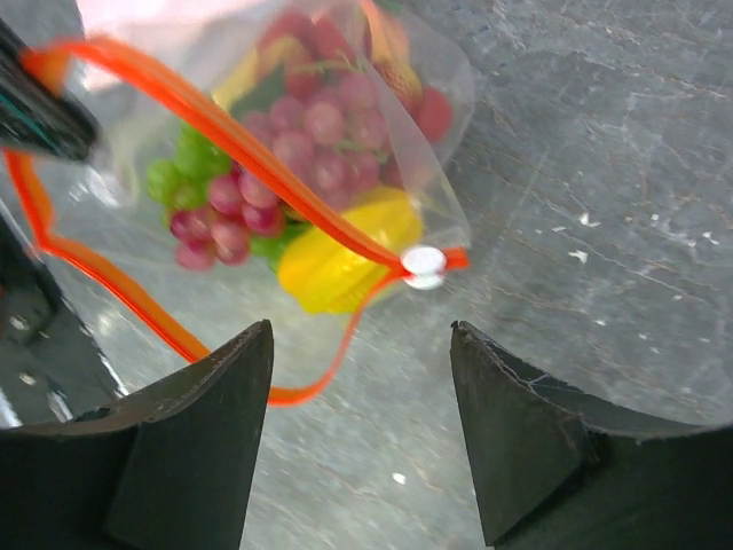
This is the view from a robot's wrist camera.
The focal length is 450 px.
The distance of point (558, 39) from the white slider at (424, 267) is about 10 inches.
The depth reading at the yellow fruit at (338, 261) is 9 inches.
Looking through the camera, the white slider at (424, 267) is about 7 inches away.
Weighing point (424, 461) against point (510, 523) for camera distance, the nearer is point (510, 523).
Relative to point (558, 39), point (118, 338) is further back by 4 inches.
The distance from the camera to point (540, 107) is 12 inches.
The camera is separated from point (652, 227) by 11 inches.
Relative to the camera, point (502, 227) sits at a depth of 12 inches.
